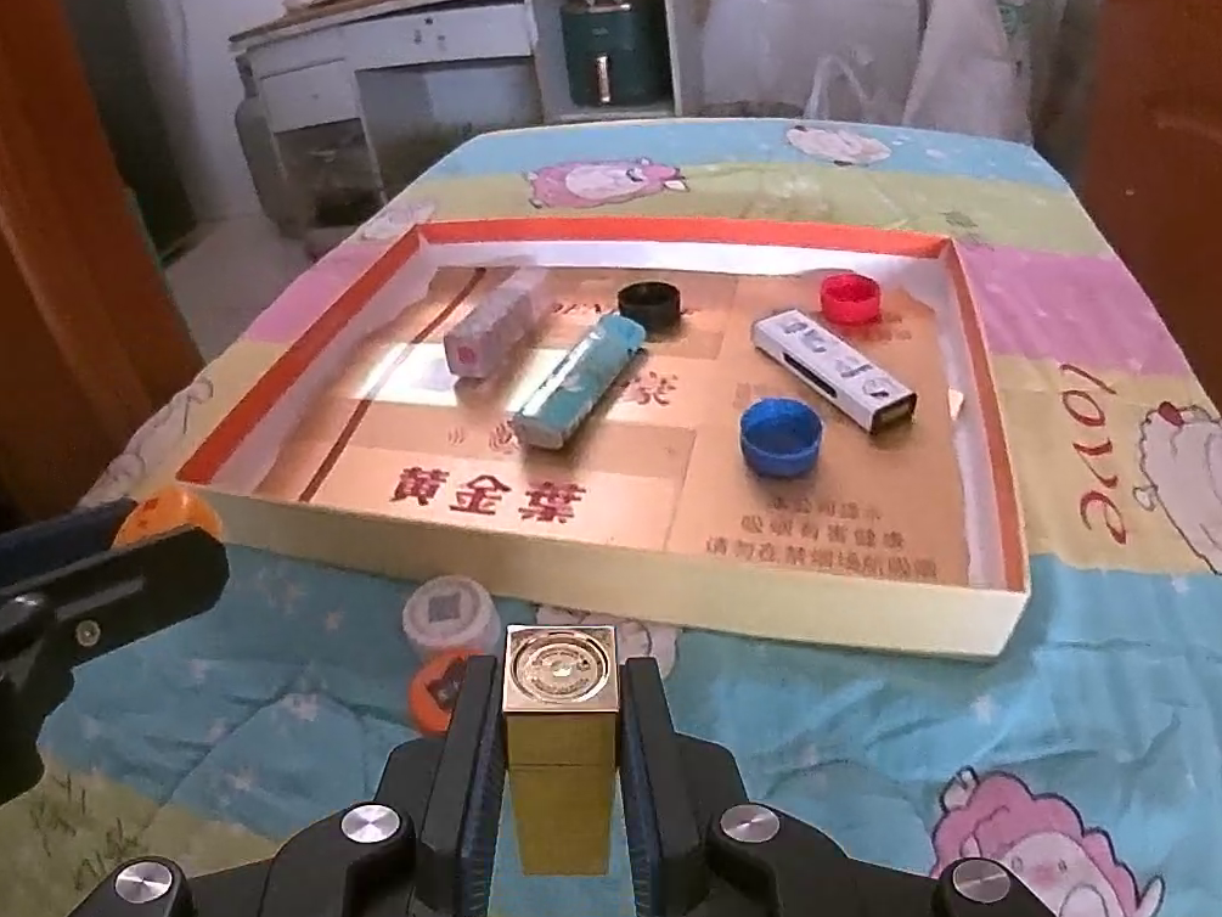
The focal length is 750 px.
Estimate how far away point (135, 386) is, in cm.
35.8
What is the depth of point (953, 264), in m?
0.317
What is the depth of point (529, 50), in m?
1.554
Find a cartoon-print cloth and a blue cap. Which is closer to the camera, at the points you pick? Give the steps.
Cartoon-print cloth: at (1152, 746), depth ≈ 16.1 cm
Blue cap: at (780, 433), depth ≈ 27.2 cm
Comparison: 16.1 < 27.2
Closer: cartoon-print cloth
